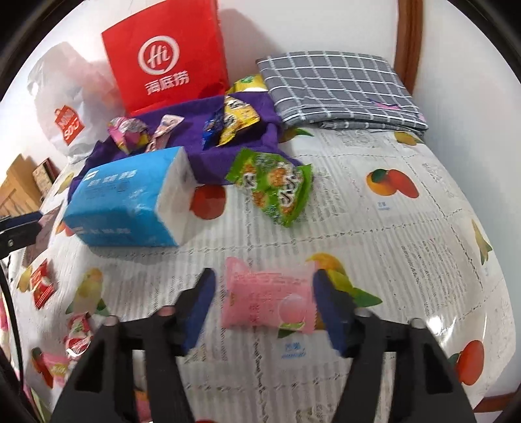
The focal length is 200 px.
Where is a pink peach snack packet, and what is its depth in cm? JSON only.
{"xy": [275, 298], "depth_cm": 13.2}
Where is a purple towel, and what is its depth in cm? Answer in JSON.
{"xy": [210, 165], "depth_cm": 20.7}
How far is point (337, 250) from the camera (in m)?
0.17
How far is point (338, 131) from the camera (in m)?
0.29
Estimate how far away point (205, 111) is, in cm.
33.4
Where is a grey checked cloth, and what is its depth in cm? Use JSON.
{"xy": [339, 90], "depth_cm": 30.8}
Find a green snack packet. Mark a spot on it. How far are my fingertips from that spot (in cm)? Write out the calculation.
Where the fingertips would meet: at (266, 277), depth: about 12.9 cm
Green snack packet: at (279, 187), depth: about 17.8 cm
Forward = object depth - fingertip depth = 17.8 - 12.9 = 4.9 cm
Right of the fingertips: about 1.2 cm
Down from the fingertips: about -6.7 cm
Straight-line distance = sqrt(forward^2 + right^2 + down^2) = sqrt(4.9^2 + 1.2^2 + (-6.7)^2) = 8.4 cm
